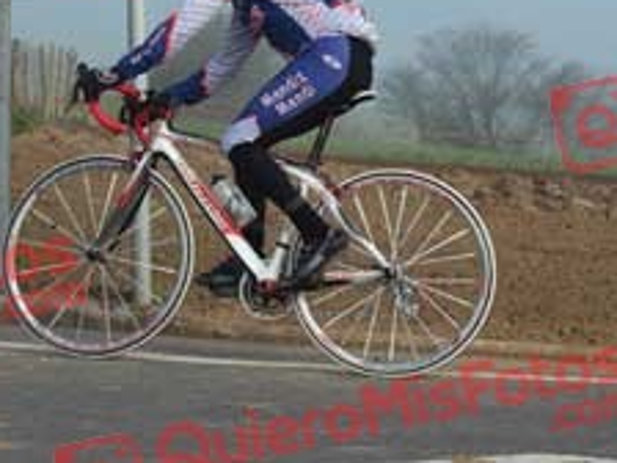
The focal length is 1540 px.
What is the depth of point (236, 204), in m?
6.465
